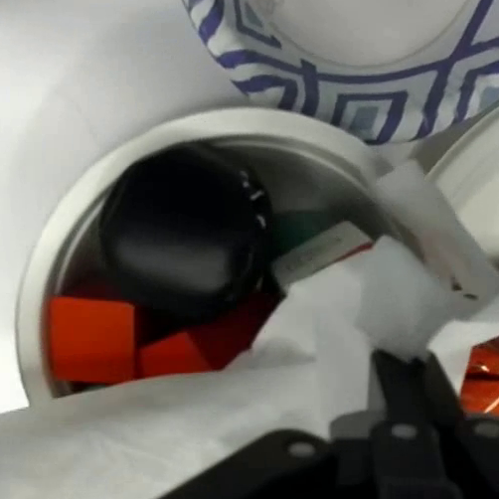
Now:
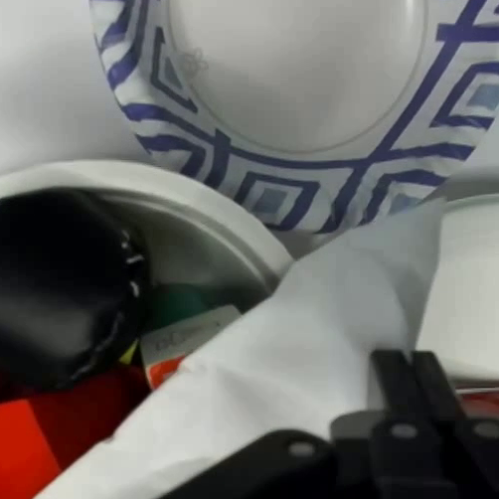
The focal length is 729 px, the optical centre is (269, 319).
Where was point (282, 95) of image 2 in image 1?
[358, 13]
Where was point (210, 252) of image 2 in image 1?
[318, 177]
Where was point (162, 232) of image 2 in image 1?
[274, 166]
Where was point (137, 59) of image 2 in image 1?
[222, 10]
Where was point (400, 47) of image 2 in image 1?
out of view
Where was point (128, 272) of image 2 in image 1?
[254, 208]
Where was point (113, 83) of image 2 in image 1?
[205, 37]
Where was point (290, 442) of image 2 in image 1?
on the gripper
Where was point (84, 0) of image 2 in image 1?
out of view
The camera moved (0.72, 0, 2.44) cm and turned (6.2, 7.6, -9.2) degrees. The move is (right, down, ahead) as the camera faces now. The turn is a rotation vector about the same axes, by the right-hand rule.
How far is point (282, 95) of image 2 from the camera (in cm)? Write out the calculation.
In image 1: (358, 13)
Lens distortion: small
With the camera's turn undone = (358, 13) rotated by (-6.2, -7.6, 9.2) degrees = (299, 114)
Parallax in y = 114 - 95 = 19 px
Pixels from centre = 114 - 319 = -205 px
Depth = (focal length * move down - pixels from centre * move ahead) / parallax = (729 * 0 - (-205) * 2.44) / 19 = (0 - (-500.2)) / 19 = 500.2 / 19 = 26.3 cm
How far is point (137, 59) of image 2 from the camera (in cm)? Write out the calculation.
In image 1: (222, 10)
Lens distortion: small
With the camera's turn undone = (222, 10) rotated by (-6.2, -7.6, 9.2) degrees = (171, 85)
Parallax in x = 171 - 137 = 34 px
Pixels from centre = 171 - 269 = -98 px
Depth = (focal length * move right - pixels from centre * move ahead) / parallax = (729 * 0.72 - (-98) * 2.44) / 34 = (524.88 - (-239.12)) / 34 = 764 / 34 = 22.5 cm
